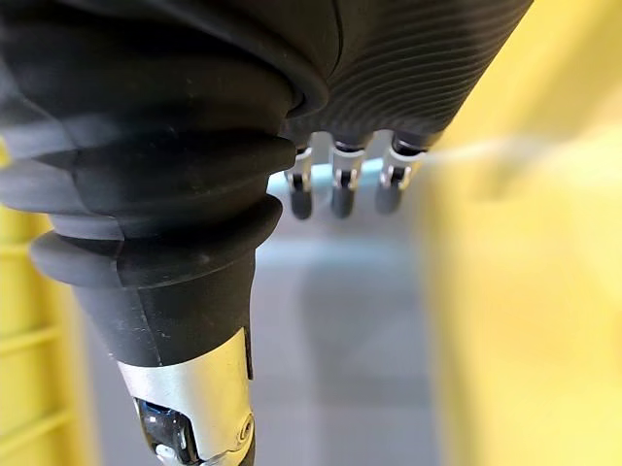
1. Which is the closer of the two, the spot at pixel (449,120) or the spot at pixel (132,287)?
the spot at pixel (132,287)
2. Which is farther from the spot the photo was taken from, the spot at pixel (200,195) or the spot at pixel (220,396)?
the spot at pixel (220,396)
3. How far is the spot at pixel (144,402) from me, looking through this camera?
around 7.7 centimetres
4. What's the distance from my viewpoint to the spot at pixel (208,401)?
around 8.1 centimetres
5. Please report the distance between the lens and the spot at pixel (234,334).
around 7.9 centimetres
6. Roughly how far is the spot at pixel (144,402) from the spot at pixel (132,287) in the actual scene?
around 3.9 centimetres
